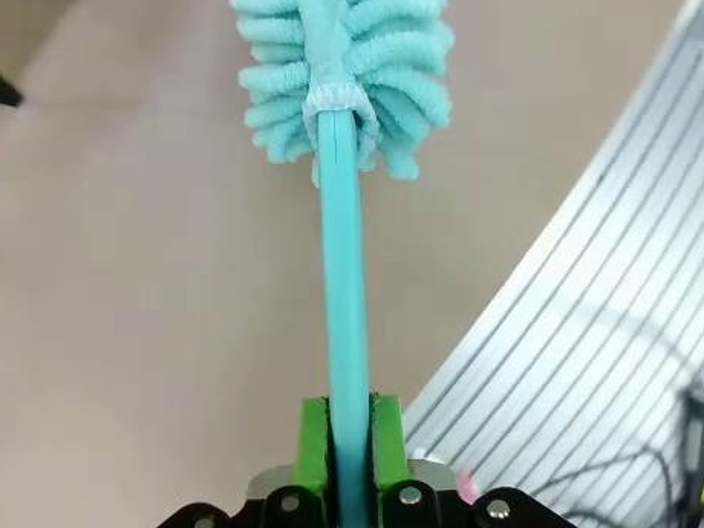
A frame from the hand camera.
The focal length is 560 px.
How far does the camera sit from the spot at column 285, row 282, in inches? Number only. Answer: 16
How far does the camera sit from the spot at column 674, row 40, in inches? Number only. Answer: 22
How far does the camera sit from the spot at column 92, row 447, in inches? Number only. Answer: 16
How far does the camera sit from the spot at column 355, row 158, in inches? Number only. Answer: 5
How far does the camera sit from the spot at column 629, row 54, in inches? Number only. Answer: 16
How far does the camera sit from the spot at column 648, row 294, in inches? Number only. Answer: 23
